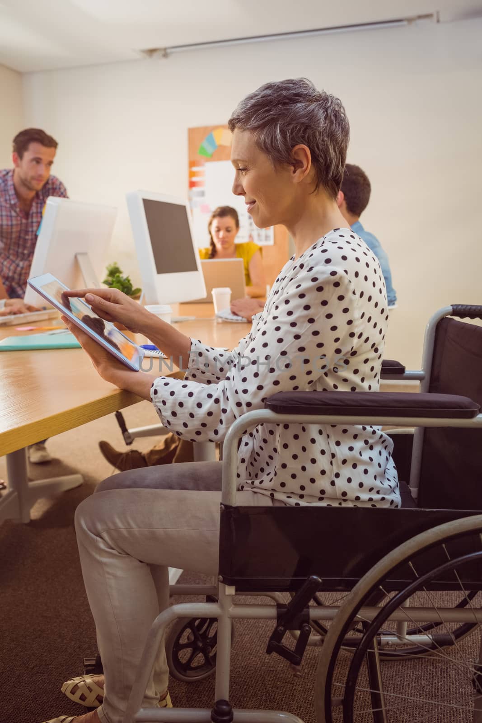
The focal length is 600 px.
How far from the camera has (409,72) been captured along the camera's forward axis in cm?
456

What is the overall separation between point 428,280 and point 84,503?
418 centimetres

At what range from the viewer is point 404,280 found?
4.78 metres

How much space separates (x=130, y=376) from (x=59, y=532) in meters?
1.38

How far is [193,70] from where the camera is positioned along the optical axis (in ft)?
16.6

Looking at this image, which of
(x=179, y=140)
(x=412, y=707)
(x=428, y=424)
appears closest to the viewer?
(x=428, y=424)

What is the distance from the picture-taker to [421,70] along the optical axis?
4531mm

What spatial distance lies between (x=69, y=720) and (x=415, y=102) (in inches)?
183

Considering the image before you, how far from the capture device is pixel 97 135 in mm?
5402

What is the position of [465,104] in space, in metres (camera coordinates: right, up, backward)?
(1.68, 1.92, -4.50)

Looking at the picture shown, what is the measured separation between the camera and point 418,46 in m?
4.53

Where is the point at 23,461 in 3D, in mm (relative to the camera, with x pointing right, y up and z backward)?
(-837, -383, -2314)

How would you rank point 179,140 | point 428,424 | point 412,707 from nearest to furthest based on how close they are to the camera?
point 428,424 → point 412,707 → point 179,140

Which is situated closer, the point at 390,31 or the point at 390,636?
the point at 390,636

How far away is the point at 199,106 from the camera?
5082 millimetres

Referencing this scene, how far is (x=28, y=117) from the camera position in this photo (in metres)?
5.60

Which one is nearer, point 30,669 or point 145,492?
point 145,492

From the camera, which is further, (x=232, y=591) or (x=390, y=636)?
(x=390, y=636)

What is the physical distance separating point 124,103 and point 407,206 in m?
2.61

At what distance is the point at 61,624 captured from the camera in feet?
5.40

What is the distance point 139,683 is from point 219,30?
478cm

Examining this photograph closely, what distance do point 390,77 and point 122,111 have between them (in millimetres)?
2292

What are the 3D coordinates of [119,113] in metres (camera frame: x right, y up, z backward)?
(-1.07, 2.18, -5.31)
